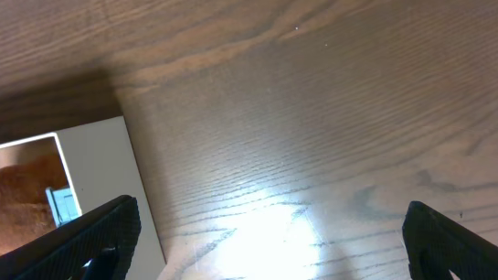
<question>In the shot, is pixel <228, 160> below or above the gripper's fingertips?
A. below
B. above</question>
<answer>B</answer>
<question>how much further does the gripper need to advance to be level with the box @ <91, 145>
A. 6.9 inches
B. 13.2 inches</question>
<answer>A</answer>
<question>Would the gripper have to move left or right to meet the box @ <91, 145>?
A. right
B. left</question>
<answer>B</answer>
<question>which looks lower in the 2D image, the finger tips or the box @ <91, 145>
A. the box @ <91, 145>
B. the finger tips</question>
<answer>B</answer>
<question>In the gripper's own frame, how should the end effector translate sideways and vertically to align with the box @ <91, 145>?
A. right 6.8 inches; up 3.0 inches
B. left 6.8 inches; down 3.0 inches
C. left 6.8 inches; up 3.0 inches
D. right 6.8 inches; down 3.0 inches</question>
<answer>B</answer>
